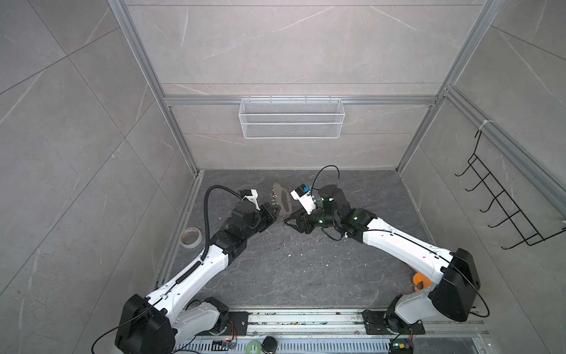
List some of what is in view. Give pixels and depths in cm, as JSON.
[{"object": "white wire mesh basket", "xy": [313, 121], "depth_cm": 89.7}]
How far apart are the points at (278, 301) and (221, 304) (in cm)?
22.0
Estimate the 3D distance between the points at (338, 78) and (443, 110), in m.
0.493
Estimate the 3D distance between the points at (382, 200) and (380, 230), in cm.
63.2
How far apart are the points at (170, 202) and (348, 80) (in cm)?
96.8
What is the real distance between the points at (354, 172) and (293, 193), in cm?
66.5
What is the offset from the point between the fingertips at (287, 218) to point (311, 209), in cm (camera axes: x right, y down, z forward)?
7.6, -3.8, -6.9
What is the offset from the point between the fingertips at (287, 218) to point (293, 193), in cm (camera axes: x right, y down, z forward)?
1.9, -9.1, -6.9
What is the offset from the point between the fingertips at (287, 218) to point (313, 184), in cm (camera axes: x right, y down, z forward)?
7.8, -11.6, -9.9
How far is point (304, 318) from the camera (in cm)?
76.5
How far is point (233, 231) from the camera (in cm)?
60.5
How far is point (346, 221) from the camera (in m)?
0.571
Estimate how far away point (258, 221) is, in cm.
62.2
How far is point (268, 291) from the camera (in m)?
0.825
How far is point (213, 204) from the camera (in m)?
1.082
